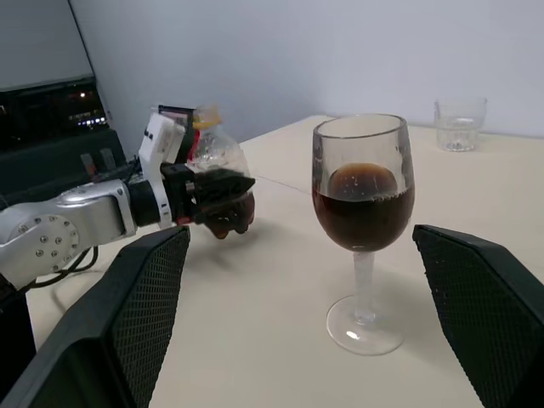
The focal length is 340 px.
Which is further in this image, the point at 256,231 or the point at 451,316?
the point at 256,231

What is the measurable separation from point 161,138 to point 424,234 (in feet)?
0.99

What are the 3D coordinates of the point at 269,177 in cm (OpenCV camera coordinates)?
(0.2, -4.7, 65.3)

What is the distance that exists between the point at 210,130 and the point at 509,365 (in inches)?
14.10

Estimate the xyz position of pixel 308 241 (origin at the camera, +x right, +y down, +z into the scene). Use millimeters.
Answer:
(54, 53, 440)

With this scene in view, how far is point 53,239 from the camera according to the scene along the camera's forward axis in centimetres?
30.3

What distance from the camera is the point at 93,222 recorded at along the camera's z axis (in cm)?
33.3

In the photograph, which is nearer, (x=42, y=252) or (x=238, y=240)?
(x=42, y=252)

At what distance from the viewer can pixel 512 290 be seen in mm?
63

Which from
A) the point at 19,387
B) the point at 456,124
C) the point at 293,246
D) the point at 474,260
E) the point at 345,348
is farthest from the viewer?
the point at 456,124

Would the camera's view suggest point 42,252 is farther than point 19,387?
Yes

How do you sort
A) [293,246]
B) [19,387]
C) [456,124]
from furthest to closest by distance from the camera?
1. [456,124]
2. [293,246]
3. [19,387]

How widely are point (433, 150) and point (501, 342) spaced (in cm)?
63.2

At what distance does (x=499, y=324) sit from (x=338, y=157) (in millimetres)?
159

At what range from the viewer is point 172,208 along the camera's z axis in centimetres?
36.9

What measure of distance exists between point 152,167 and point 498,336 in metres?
0.34

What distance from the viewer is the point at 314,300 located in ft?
1.13

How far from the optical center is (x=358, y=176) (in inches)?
8.44

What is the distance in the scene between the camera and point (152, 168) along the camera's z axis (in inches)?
13.88

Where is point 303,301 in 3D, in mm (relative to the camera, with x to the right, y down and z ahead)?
(36, 103, 346)

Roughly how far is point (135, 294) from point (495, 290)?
71mm

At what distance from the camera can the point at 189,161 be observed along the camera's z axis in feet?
1.24

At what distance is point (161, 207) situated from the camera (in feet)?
1.18
